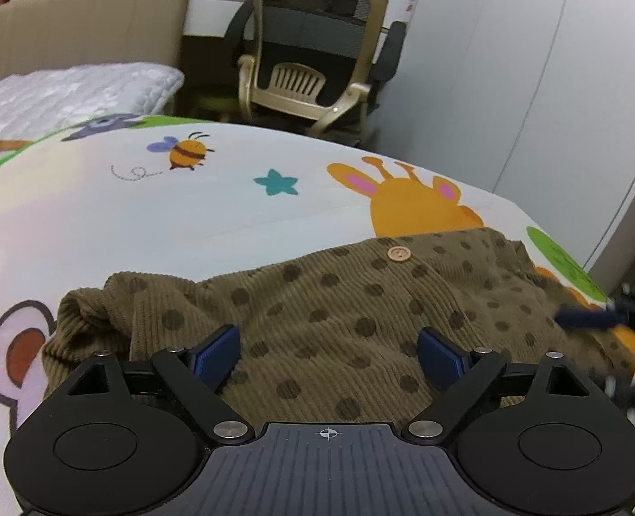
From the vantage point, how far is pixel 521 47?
0.703 m

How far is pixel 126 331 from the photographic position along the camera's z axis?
4.67 inches

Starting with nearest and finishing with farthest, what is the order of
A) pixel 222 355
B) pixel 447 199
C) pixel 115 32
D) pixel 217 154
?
pixel 222 355 < pixel 217 154 < pixel 447 199 < pixel 115 32

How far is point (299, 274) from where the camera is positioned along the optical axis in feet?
0.562

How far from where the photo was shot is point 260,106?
1.095 meters

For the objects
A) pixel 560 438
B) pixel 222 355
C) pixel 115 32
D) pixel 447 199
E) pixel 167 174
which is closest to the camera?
pixel 560 438

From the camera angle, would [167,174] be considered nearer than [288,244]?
No

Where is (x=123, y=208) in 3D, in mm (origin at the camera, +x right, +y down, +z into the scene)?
(-160, -40, 238)

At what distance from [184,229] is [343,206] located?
15.3 cm

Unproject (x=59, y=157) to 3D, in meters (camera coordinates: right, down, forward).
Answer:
(-0.283, -0.108, 0.269)

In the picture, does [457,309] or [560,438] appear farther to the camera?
[457,309]

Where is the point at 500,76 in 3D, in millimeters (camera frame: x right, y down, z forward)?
(568, -567, 807)

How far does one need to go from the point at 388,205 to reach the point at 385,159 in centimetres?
11.1

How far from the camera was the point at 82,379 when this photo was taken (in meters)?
0.071

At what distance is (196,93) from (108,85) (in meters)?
0.768

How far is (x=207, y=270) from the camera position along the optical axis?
0.695ft

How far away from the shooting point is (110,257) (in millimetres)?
196

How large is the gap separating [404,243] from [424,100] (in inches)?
47.67

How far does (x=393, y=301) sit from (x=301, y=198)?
0.597ft

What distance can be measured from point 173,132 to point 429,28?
1.247 meters

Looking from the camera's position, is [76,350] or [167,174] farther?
[167,174]

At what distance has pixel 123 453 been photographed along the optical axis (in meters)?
0.047

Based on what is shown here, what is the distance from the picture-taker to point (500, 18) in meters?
0.741
